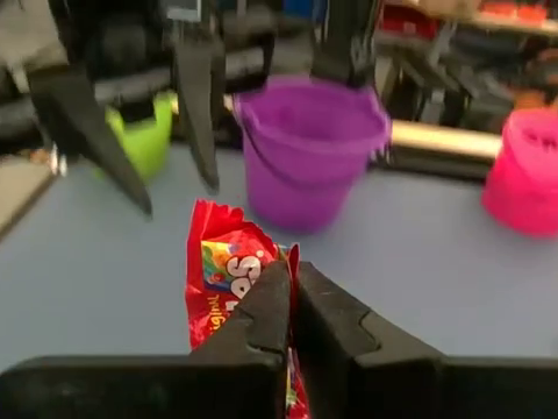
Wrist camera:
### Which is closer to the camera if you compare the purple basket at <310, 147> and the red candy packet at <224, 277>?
The red candy packet

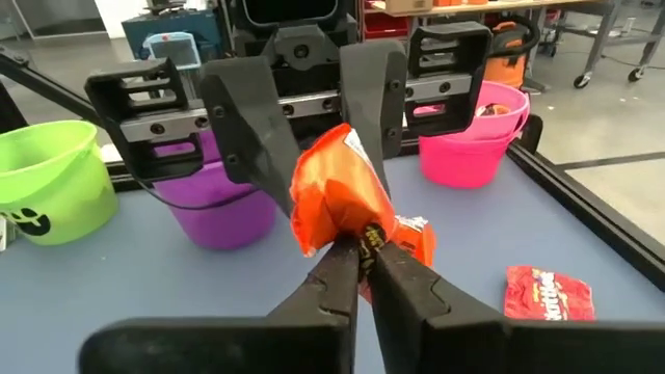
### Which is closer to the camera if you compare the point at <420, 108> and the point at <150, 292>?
The point at <420, 108>

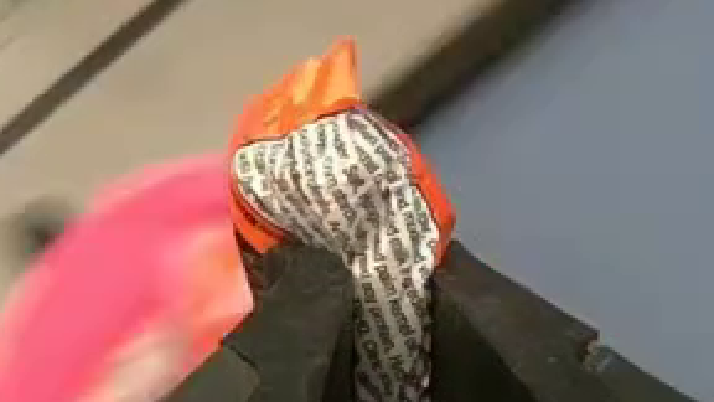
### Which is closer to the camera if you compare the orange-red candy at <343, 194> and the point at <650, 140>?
The orange-red candy at <343, 194>

